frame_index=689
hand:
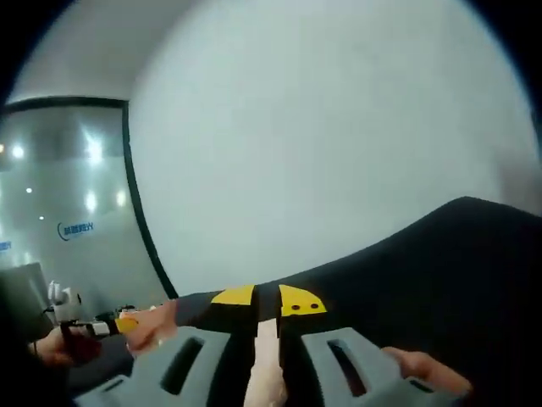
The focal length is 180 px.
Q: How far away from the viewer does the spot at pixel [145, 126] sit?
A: about 0.783 m
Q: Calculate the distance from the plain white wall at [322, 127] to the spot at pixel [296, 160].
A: about 0.099 m
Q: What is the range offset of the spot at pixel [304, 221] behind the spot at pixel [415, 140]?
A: about 0.157 m
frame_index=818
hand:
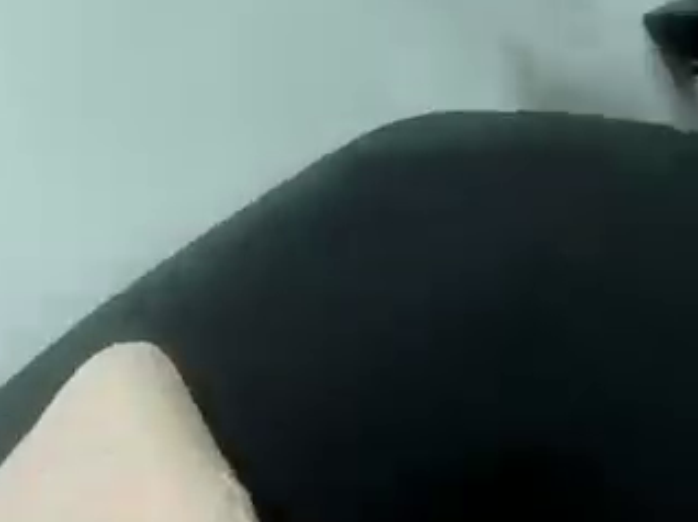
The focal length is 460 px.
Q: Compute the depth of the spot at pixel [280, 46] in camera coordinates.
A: about 0.431 m
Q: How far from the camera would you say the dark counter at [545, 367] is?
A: about 0.145 m
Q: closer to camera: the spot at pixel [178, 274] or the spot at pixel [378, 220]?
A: the spot at pixel [378, 220]
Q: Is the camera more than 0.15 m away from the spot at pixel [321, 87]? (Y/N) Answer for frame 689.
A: Y
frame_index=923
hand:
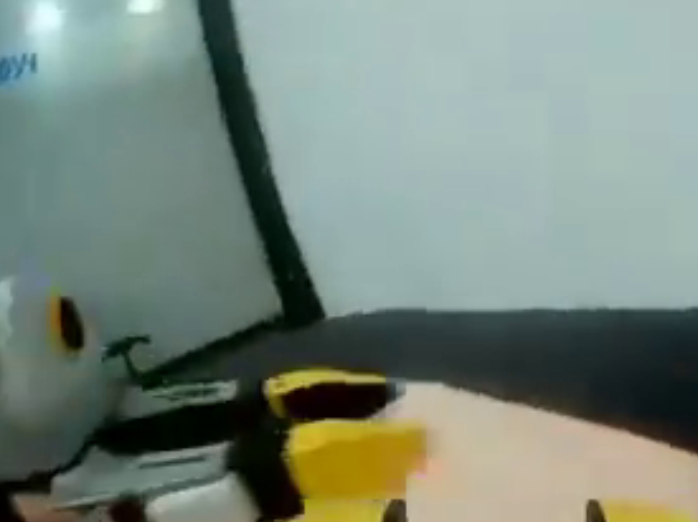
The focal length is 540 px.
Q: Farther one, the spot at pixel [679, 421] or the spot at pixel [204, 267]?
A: the spot at pixel [204, 267]
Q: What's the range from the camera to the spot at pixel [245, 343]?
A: about 0.915 m
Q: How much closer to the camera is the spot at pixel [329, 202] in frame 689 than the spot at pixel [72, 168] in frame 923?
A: 0.371 m
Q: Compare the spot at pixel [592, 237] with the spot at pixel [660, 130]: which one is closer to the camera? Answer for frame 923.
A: the spot at pixel [660, 130]
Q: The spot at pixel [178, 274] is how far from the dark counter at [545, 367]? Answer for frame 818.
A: about 0.311 m
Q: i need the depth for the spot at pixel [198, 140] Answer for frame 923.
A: about 0.888 m
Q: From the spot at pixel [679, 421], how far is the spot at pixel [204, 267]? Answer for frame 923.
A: about 0.779 m
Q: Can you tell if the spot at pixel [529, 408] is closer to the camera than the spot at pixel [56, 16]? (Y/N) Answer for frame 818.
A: Y
